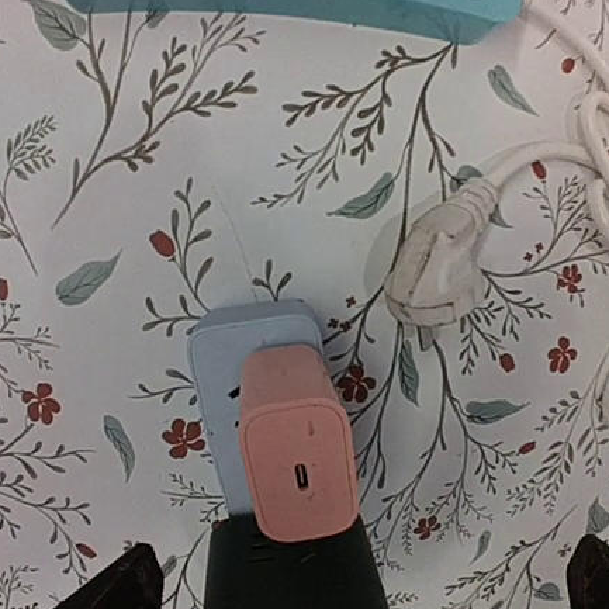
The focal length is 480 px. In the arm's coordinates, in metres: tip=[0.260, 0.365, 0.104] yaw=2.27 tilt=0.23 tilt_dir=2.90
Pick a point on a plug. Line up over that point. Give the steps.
Plug: at (436, 281)
Spot straight below the gripper: (344, 499)
Gap right in the picture ≈ 0.038 m
Gap up in the picture ≈ 0.047 m
Picture right, in the arm's axes = (cos(yaw), sin(yaw)) = (cos(2.27), sin(2.27)) = (-0.644, 0.765)
Picture up, in the arm's axes = (-sin(yaw), cos(yaw)) = (-0.765, -0.644)
Move = gap right × picture right + gap up × picture up = 0.038 × (-0.644, 0.765) + 0.047 × (-0.765, -0.644) = (-0.060, -0.001) m
Target = tip + move = (0.260, 0.365) + (-0.060, -0.001) = (0.200, 0.364) m
Distance to move = √((-0.060)² + (-0.001)²) = 0.060 m
Lined up before moving (within 0.02 m)? 0.060 ≥ 0.02, so no
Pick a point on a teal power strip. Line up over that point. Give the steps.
Teal power strip: at (456, 17)
Spot straight below the gripper: (344, 499)
Gap right in the picture ≈ 0.049 m
Gap up in the picture ≈ 0.136 m
Picture right, in the arm's axes = (cos(yaw), sin(yaw)) = (cos(2.27), sin(2.27)) = (-0.644, 0.765)
Picture up, in the arm's axes = (-sin(yaw), cos(yaw)) = (-0.765, -0.644)
Move = gap right × picture right + gap up × picture up = 0.049 × (-0.644, 0.765) + 0.136 × (-0.765, -0.644) = (-0.136, -0.050) m
Target = tip + move = (0.260, 0.365) + (-0.136, -0.050) = (0.124, 0.315) m
Distance to move = √((-0.136)² + (-0.050)²) = 0.145 m
Lined up before moving (within 0.02 m)? 0.145 ≥ 0.02, so no
